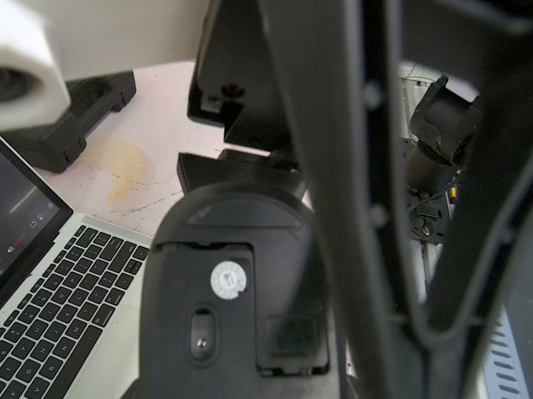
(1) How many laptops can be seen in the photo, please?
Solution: There is one laptop.
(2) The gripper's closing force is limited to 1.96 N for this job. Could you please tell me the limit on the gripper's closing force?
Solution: The closing force is limited to 1.96 N.
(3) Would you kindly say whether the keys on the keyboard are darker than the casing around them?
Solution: Yes, they are darker.
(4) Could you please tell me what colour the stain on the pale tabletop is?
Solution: Yellow
